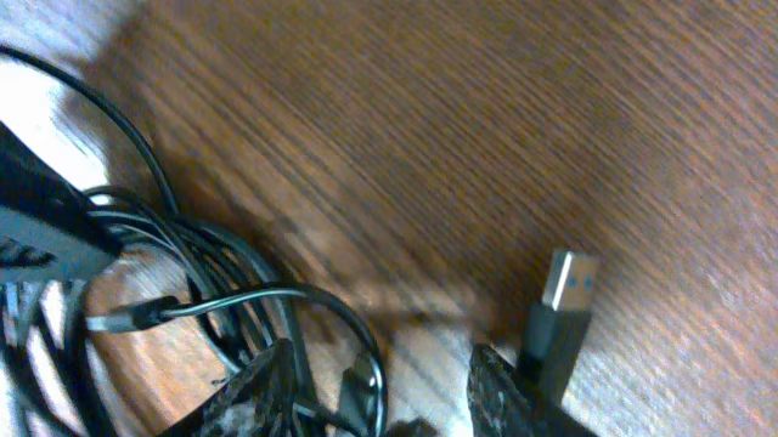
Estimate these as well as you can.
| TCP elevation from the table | 16 mm |
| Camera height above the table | 103 mm |
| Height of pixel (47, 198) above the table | 26 mm |
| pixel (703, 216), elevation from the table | 0 mm |
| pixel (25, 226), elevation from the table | 32 mm |
